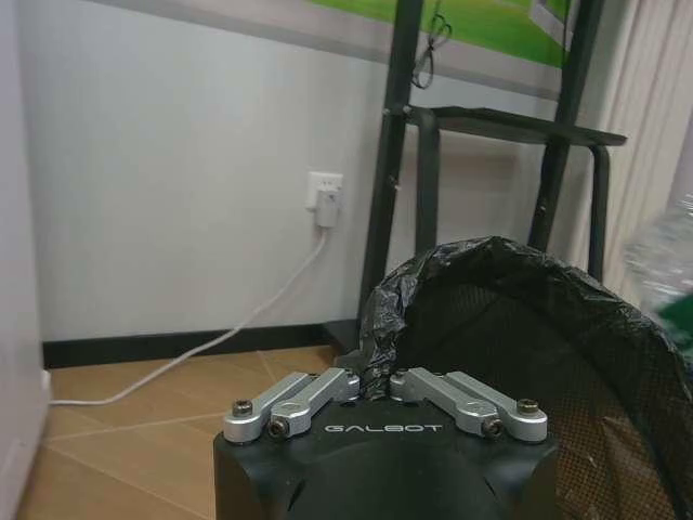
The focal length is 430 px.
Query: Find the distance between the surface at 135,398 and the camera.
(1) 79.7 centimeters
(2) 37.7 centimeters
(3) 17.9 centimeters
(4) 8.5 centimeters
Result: 1
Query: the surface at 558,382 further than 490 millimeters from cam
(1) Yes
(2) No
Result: 2
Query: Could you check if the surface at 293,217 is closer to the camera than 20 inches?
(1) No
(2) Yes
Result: 1
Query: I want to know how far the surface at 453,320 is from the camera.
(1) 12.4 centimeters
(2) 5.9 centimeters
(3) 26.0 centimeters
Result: 3
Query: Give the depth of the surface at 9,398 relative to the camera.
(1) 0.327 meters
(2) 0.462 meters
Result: 2
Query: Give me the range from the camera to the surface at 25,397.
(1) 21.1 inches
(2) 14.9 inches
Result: 1
